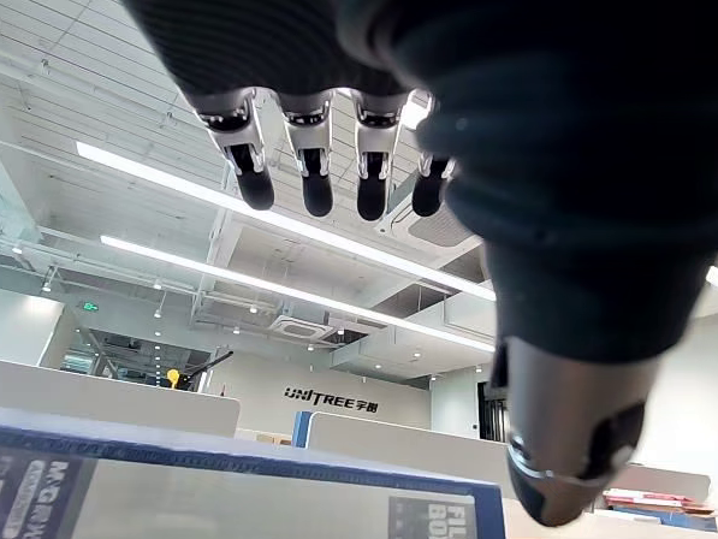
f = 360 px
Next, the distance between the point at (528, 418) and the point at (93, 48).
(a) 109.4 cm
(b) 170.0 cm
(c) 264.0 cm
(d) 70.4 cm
c
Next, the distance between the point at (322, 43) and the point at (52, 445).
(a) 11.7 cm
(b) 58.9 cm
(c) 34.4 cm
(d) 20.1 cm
a
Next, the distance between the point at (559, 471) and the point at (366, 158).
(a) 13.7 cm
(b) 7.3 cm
a
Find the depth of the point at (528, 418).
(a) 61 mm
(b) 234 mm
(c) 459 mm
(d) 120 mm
a
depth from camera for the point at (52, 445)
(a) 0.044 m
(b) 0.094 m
b
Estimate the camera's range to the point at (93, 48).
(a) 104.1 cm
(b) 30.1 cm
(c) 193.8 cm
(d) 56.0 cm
c
